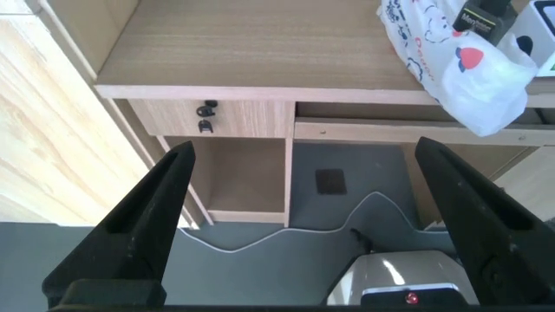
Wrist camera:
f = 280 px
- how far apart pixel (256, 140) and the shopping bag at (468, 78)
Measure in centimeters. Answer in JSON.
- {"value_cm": 81.5}
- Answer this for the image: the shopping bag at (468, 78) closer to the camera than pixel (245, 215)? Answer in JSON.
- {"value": true}
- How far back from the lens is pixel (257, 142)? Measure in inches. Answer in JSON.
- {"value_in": 42.9}
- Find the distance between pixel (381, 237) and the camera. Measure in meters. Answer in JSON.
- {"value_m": 1.009}
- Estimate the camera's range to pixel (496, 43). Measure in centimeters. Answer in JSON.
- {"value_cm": 40.1}
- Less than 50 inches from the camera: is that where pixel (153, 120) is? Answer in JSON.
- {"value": true}
